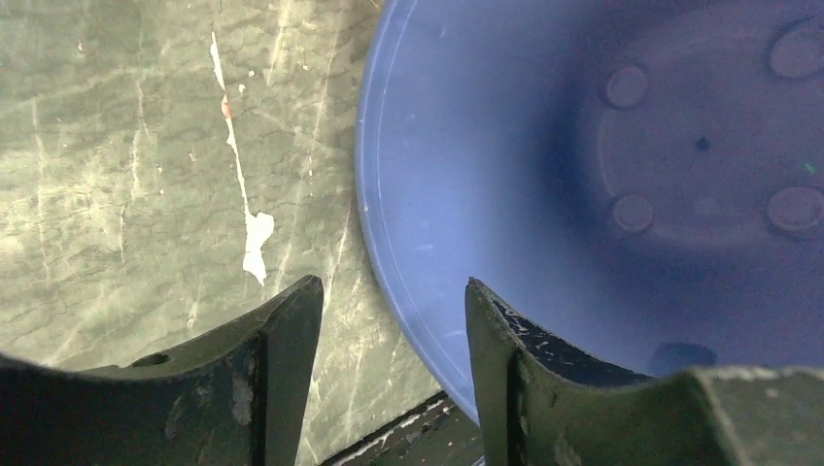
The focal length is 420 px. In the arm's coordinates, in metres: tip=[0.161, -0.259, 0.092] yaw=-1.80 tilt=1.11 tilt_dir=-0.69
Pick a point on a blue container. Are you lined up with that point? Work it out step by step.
Blue container: at (591, 135)
Spot straight below the gripper: (290, 275)
Error right in the picture ~ 0.114 m
Error up in the picture ~ 0.074 m
Picture right, in the arm's axes = (cos(yaw), sin(yaw)) = (cos(-1.80), sin(-1.80)) = (-0.227, -0.974)
Picture up, in the arm's axes = (-sin(yaw), cos(yaw)) = (0.974, -0.227)
Move = error right * picture right + error up * picture up = 0.114 * (-0.227, -0.974) + 0.074 * (0.974, -0.227) = (0.046, -0.128) m
New position = tip + move = (0.161, -0.259) + (0.046, -0.128) = (0.207, -0.387) m
Distance to move = sqrt(0.046**2 + (-0.128)**2) = 0.136 m
Lined up (within 0.02 m)? 0.136 >= 0.02, so no
